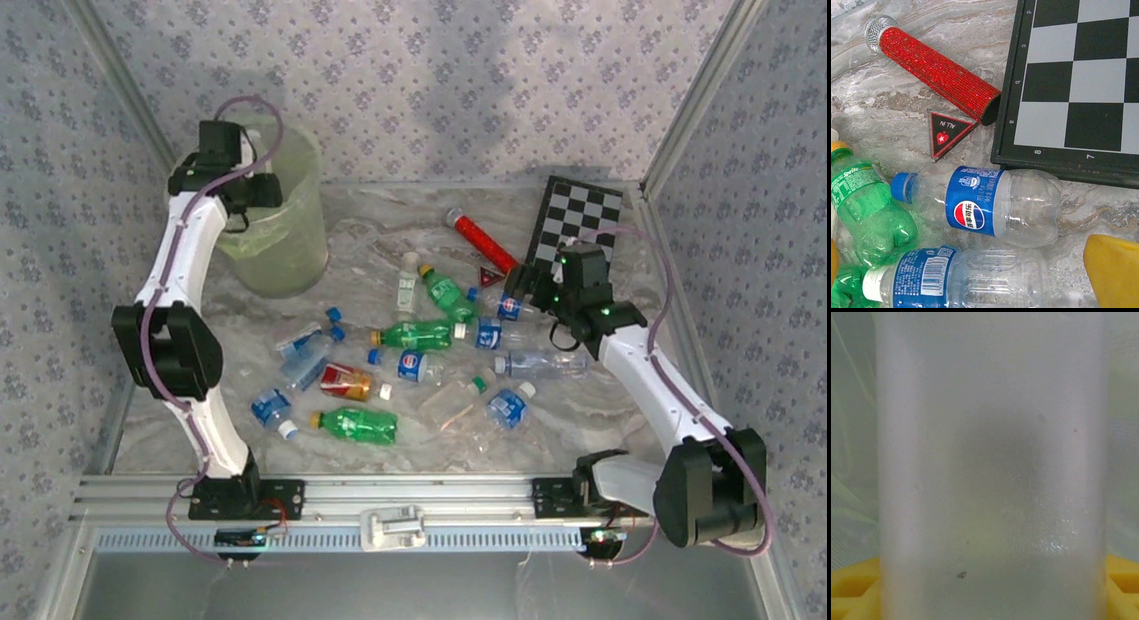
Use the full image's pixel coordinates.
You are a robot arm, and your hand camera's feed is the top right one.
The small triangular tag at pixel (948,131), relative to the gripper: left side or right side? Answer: left
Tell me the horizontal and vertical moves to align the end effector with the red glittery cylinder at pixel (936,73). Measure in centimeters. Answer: left 2.5 centimeters / up 3.5 centimeters
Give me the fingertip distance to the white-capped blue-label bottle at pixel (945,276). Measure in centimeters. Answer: about 11.5 centimeters
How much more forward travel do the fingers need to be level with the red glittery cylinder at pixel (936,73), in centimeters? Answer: about 21.7 centimeters
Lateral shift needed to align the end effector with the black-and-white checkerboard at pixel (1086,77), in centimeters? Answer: right 10.7 centimeters
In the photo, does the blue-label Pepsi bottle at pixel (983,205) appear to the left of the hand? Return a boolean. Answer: false
